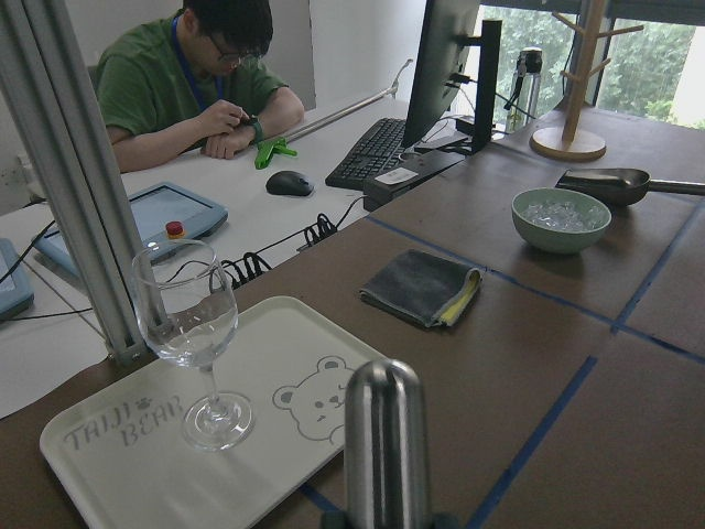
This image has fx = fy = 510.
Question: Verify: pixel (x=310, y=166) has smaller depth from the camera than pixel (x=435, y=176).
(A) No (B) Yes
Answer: (A) No

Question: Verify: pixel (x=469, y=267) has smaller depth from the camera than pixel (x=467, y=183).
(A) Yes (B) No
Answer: (A) Yes

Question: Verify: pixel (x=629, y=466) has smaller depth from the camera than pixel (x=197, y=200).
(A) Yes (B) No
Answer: (A) Yes

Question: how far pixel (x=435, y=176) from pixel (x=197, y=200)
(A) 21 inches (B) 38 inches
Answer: (A) 21 inches

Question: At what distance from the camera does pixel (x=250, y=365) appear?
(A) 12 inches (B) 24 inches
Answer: (B) 24 inches

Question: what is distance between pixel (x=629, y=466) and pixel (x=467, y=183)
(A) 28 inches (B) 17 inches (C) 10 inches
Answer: (A) 28 inches

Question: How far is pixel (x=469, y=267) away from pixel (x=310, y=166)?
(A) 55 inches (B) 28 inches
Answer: (B) 28 inches

